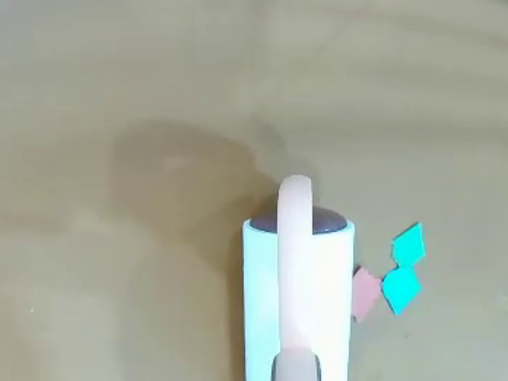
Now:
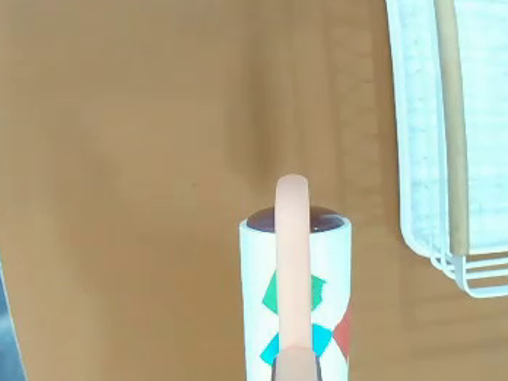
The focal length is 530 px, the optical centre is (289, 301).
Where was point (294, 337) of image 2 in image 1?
moved
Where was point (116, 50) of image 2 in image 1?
out of view
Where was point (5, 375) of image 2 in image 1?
out of view
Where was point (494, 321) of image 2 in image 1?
out of view
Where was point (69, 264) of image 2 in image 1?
out of view
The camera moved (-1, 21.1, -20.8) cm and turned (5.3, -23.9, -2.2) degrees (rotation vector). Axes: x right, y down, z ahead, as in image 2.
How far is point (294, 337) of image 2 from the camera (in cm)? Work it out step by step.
In image 1: it moved, so can't triangulate
Depth by eye ≈ 16.0 cm
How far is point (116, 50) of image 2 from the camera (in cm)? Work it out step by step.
In image 1: out of view, so can't triangulate
Depth by eye ≈ 40.5 cm
